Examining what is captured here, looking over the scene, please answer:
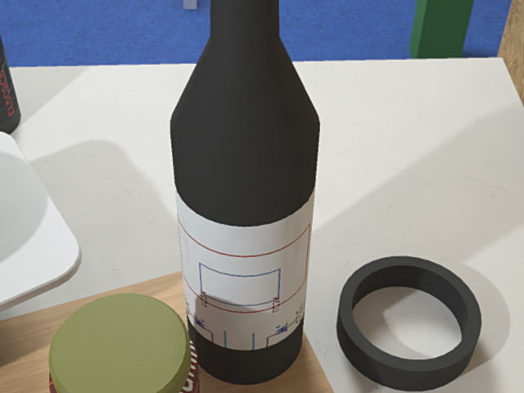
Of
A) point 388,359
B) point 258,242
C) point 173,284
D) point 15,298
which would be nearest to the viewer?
point 258,242

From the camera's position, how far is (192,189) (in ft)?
1.313

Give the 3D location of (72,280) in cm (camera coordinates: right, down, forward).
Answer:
(-13.4, 6.0, 57.1)

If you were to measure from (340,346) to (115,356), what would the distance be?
0.642 ft

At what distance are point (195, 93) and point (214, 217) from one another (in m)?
0.065

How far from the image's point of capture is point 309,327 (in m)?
0.545

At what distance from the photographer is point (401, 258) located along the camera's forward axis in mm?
558

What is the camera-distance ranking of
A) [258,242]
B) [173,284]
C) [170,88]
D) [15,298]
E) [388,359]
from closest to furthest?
1. [258,242]
2. [15,298]
3. [388,359]
4. [173,284]
5. [170,88]

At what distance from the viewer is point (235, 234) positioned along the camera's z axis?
1.343ft

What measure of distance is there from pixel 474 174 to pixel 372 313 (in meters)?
0.168

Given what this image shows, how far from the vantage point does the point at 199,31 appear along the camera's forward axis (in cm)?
239.8

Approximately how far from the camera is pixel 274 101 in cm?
37.0

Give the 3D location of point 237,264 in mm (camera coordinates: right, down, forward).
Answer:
(-13, 36, 427)

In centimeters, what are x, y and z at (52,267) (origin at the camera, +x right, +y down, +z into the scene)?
(-12.4, 4.2, 47.7)

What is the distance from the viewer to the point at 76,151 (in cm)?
66.5

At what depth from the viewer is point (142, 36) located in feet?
7.797

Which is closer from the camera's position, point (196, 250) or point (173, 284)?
point (196, 250)

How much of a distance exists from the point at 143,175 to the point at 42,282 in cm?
19.2

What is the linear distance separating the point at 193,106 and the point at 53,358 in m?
0.137

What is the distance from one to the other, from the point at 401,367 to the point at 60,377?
218 millimetres

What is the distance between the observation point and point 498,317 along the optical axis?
21.78 inches

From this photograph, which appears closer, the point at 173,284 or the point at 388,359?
the point at 388,359

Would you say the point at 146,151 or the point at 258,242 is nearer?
the point at 258,242
